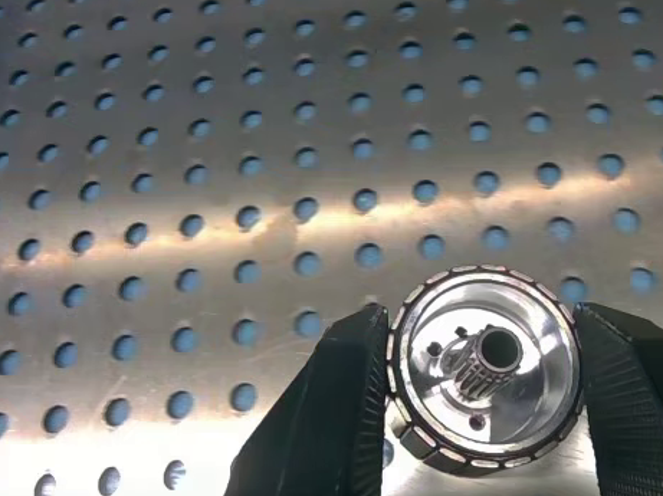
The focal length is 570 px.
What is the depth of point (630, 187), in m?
0.158
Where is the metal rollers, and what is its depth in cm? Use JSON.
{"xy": [483, 373], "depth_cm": 10.4}
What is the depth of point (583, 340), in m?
0.098
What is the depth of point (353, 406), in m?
0.070
